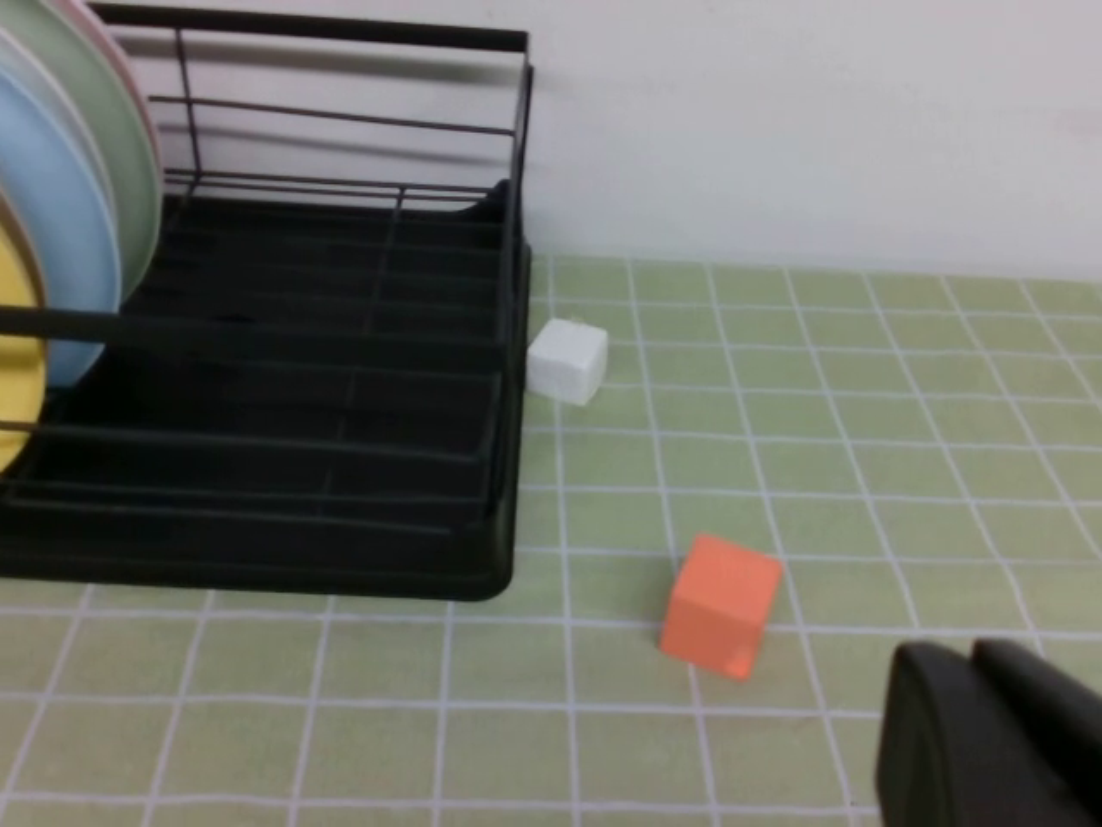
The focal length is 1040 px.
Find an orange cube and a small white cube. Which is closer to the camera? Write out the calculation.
Orange cube: pixel (722, 605), depth ≈ 41.4 cm
Small white cube: pixel (567, 360), depth ≈ 56.1 cm
Compare the depths: 41.4 < 56.1
Answer: orange cube
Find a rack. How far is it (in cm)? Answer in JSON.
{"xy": [310, 28], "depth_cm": 62.1}
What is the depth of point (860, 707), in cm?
43.4
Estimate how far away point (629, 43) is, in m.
0.638
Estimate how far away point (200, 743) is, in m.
0.402
